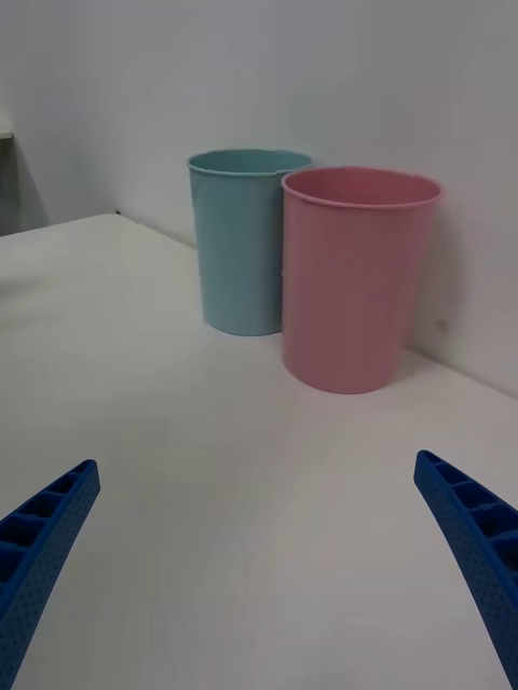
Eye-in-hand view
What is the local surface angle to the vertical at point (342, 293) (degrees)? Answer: 1
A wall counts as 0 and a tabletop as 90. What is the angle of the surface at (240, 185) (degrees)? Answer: 2
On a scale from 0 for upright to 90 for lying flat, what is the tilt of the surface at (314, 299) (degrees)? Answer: 1
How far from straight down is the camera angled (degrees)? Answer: 56
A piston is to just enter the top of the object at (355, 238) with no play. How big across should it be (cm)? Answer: 15.2
